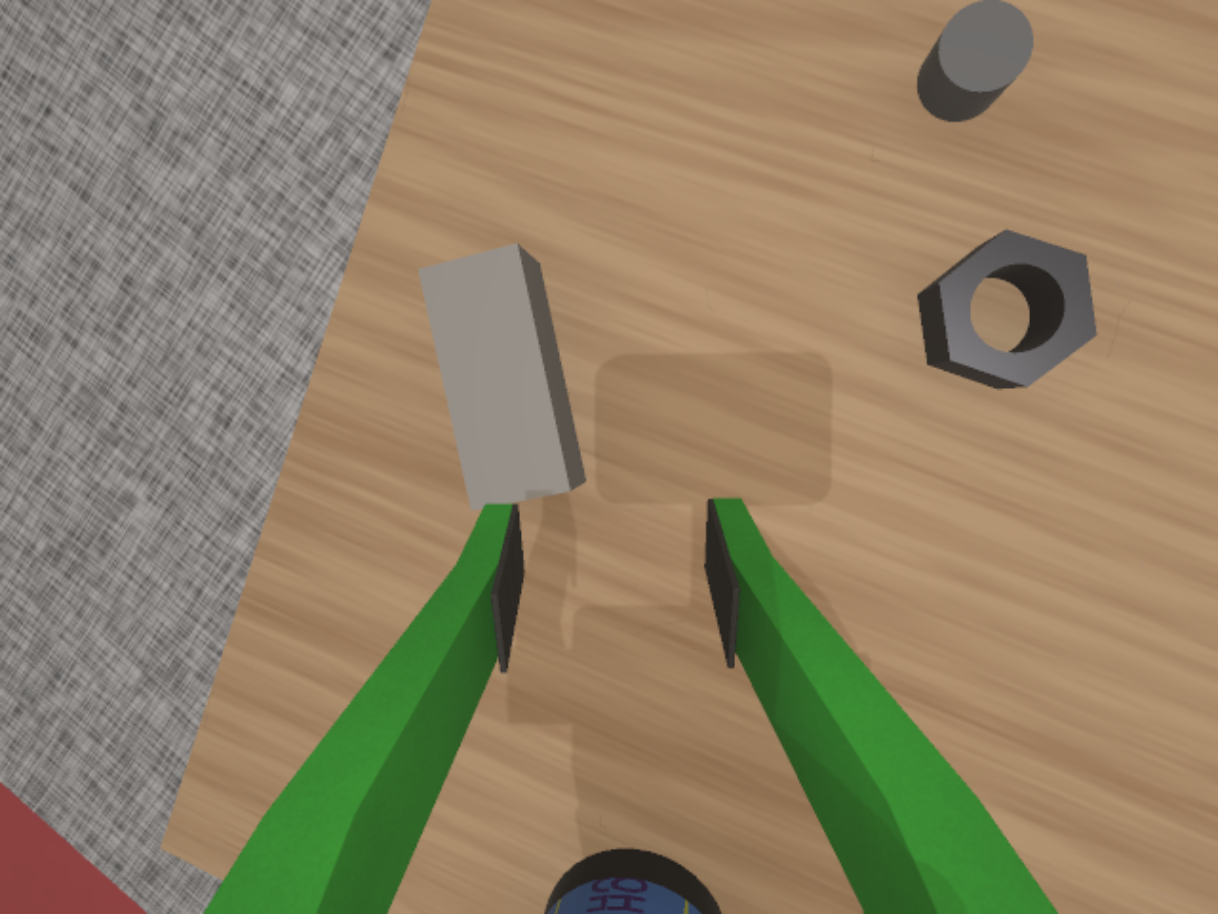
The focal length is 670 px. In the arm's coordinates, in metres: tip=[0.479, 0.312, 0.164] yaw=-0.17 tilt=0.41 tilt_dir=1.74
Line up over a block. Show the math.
Block: pixel (503, 376)
Going straight down, the gripper lands at: (640, 499)
Error right in the image ~ -0.039 m
Error up in the image ~ 0.041 m
Image right, in the arm's axes = (cos(yaw), sin(yaw)) = (cos(-0.17), sin(-0.17)) = (0.986, -0.169)
Image up, in the arm's axes = (-sin(yaw), cos(yaw)) = (0.169, 0.986)
Move = error right * image right + error up * image up = -0.039 * (0.986, -0.169) + 0.041 * (0.169, 0.986) = (-0.032, 0.047) m
Target = tip + move = (0.479, 0.312) + (-0.032, 0.047) = (0.447, 0.359) m
Length of the move = sqrt((-0.032)**2 + 0.047**2) = 0.057 m
Lined up already (within 0.02 m)? 0.057 >= 0.02, so no
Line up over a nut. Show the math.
Nut: pixel (1043, 292)
Going straight down, the gripper lands at: (640, 499)
Error right in the image ~ 0.120 m
Error up in the image ~ 0.062 m
Image right, in the arm's axes = (cos(yaw), sin(yaw)) = (cos(-0.17), sin(-0.17)) = (0.986, -0.169)
Image up, in the arm's axes = (-sin(yaw), cos(yaw)) = (0.169, 0.986)
Move = error right * image right + error up * image up = 0.120 * (0.986, -0.169) + 0.062 * (0.169, 0.986) = (0.129, 0.041) m
Target = tip + move = (0.479, 0.312) + (0.129, 0.041) = (0.608, 0.353) m
Length of the move = sqrt(0.129**2 + 0.041**2) = 0.135 m
Lined up already (within 0.02 m)? 0.135 >= 0.02, so no
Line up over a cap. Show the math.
Cap: pixel (975, 59)
Going straight down, the gripper lands at: (640, 499)
Error right in the image ~ 0.097 m
Error up in the image ~ 0.124 m
Image right, in the arm's axes = (cos(yaw), sin(yaw)) = (cos(-0.17), sin(-0.17)) = (0.986, -0.169)
Image up, in the arm's axes = (-sin(yaw), cos(yaw)) = (0.169, 0.986)
Move = error right * image right + error up * image up = 0.097 * (0.986, -0.169) + 0.124 * (0.169, 0.986) = (0.117, 0.106) m
Target = tip + move = (0.479, 0.312) + (0.117, 0.106) = (0.596, 0.418) m
Length of the move = sqrt(0.117**2 + 0.106**2) = 0.158 m
Lined up already (within 0.02 m)? 0.158 >= 0.02, so no
